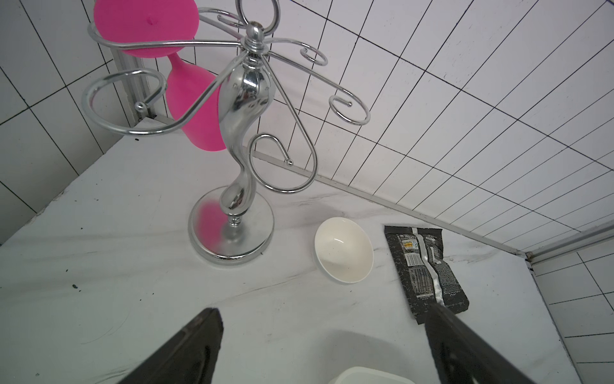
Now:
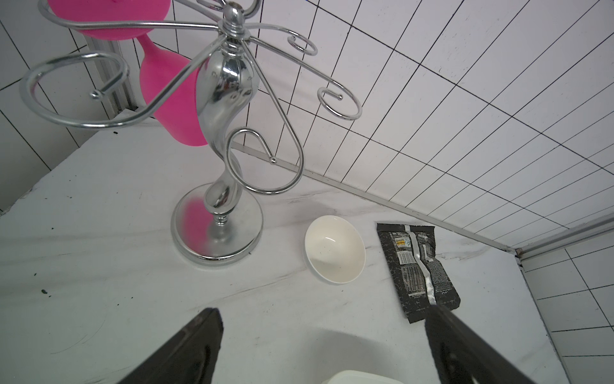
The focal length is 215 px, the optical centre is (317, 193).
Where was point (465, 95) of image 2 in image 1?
[470, 99]
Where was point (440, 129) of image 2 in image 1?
[446, 132]
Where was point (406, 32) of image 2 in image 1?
[411, 40]
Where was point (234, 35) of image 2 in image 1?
[254, 50]
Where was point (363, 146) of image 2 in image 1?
[370, 150]
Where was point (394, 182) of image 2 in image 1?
[401, 185]
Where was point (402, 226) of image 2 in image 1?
[409, 228]
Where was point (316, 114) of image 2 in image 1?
[324, 120]
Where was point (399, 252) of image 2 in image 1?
[407, 254]
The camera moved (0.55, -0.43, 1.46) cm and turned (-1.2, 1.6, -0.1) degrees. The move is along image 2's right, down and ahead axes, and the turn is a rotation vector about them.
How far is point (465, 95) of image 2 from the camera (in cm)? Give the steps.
Match in image 1: (470, 99)
Lens distortion: small
Corrected for the turn = (470, 99) rotated by (1.2, -1.6, 0.1) degrees = (463, 96)
Shift in x = 463 - 465 = -2 px, too small to triangulate
Depth ≈ 39.6 cm
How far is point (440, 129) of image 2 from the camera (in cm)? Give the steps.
Match in image 1: (446, 132)
Lens distortion: small
Corrected for the turn = (446, 132) rotated by (1.2, -1.6, 0.1) degrees = (439, 128)
Shift in x = 439 - 440 = -1 px, too small to triangulate
Depth ≈ 45.0 cm
